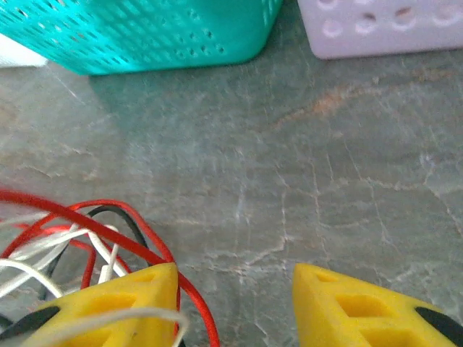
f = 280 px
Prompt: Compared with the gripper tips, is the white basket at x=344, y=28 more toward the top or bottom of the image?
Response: The white basket at x=344, y=28 is closer to the top edge than the gripper tips.

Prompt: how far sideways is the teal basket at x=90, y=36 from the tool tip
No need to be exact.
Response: From here, 4 inches to the left.

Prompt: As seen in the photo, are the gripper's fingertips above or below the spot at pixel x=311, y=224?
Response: The gripper's fingertips appear below the spot at pixel x=311, y=224 in the photo.

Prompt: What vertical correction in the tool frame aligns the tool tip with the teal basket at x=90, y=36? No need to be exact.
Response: Roughly 3 inches up.

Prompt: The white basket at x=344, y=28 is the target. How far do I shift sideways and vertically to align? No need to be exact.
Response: Shift 2 inches to the right and 3 inches up.

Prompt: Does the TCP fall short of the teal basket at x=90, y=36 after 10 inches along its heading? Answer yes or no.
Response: No

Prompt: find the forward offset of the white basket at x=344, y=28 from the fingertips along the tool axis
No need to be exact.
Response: Looks like 3 inches.

